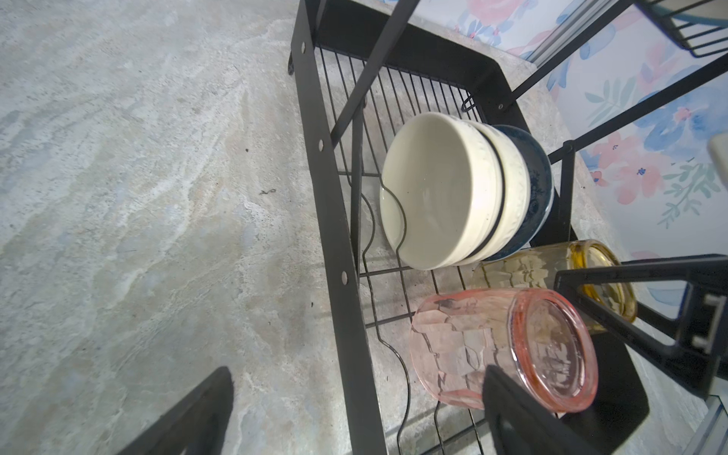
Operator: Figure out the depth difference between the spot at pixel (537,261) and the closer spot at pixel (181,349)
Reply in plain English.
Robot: The front-to-back separation from the spot at pixel (181,349) back to the spot at pixel (537,261) is 5.6 centimeters.
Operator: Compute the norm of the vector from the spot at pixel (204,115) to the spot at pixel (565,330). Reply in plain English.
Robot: The spot at pixel (565,330) lies at a distance from the spot at pixel (204,115) of about 30.9 centimeters.
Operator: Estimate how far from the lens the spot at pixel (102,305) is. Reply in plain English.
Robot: The spot at pixel (102,305) has a depth from the camera of 15.6 centimeters.
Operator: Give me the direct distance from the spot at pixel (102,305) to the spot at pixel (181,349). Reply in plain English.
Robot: Measured in 3D, the distance from the spot at pixel (102,305) to the spot at pixel (181,349) is 5.2 centimeters.
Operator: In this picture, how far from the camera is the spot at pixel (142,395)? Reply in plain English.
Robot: From where the picture was taken, the spot at pixel (142,395) is about 15.0 centimeters away.
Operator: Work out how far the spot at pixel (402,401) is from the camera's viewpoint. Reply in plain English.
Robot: The spot at pixel (402,401) appears at a camera distance of 21.3 centimeters.
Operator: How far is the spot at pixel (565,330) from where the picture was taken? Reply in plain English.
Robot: The spot at pixel (565,330) has a depth from the camera of 15.4 centimeters.
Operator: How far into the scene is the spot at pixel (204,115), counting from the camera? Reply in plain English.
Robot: Looking through the camera, the spot at pixel (204,115) is about 22.3 centimeters away.
